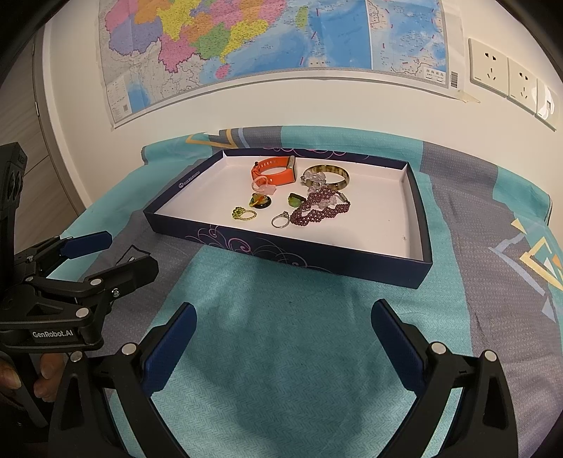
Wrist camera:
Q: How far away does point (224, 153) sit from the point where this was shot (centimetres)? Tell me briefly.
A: About 34.0 cm from the camera.
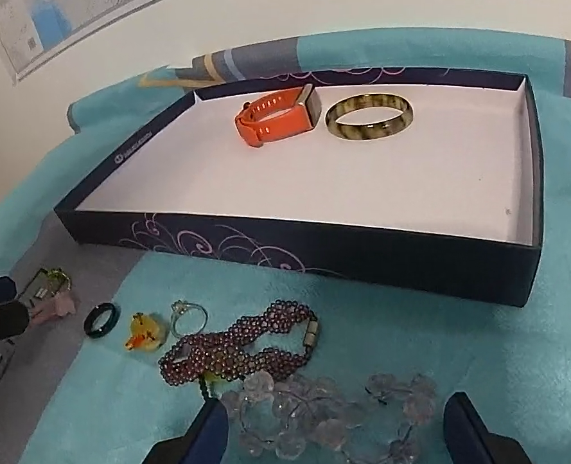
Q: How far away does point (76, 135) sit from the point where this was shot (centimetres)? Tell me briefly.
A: About 55.5 cm from the camera.
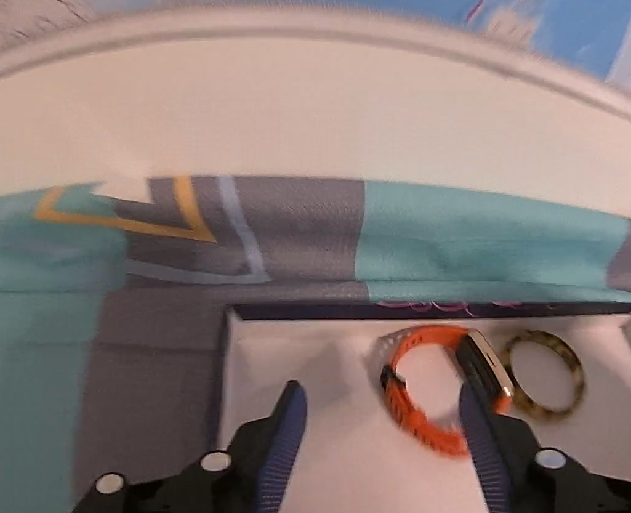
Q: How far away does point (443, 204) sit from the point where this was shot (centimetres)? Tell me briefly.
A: About 25.0 cm from the camera.
